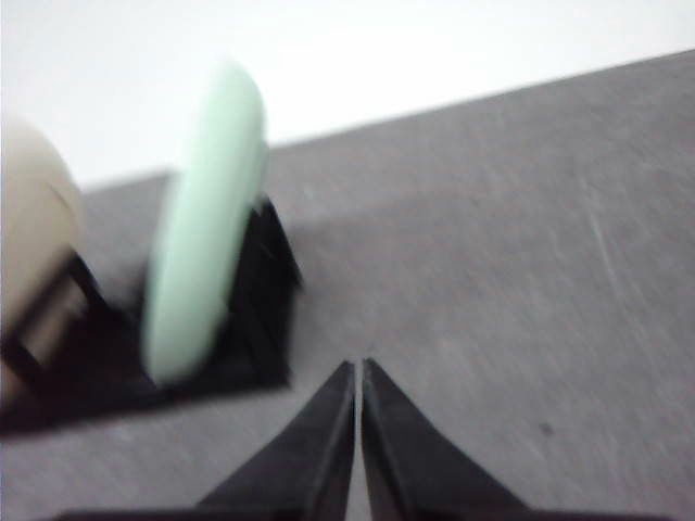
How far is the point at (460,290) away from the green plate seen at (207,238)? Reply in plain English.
The segment joining the point at (460,290) and the green plate seen at (207,238) has a length of 19.1 cm.

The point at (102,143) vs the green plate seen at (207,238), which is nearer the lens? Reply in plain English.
Of the point at (102,143) and the green plate seen at (207,238), the camera is closer to the green plate seen at (207,238).

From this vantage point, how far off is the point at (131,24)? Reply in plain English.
In camera coordinates, the point at (131,24) has a depth of 64.7 cm.

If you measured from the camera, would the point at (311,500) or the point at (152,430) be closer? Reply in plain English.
The nearer to the camera, of the point at (311,500) and the point at (152,430), is the point at (311,500).

